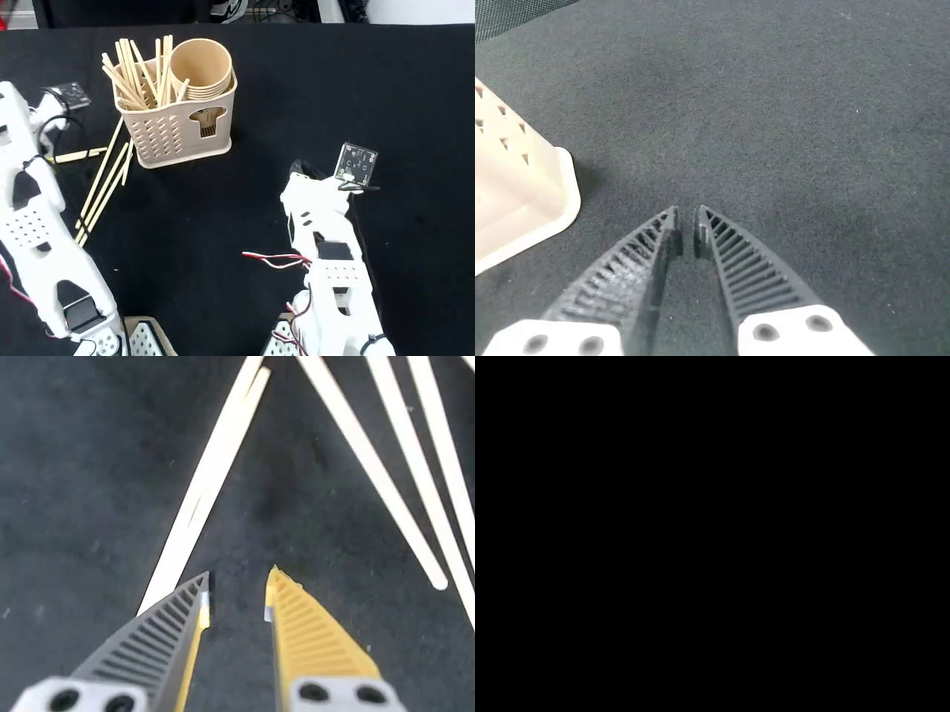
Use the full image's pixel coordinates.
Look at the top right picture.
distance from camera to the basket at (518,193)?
17.9cm
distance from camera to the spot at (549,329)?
7.4cm
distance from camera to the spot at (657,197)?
20.3cm
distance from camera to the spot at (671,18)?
28.1cm
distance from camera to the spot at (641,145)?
22.6cm
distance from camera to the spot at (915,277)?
14.9cm
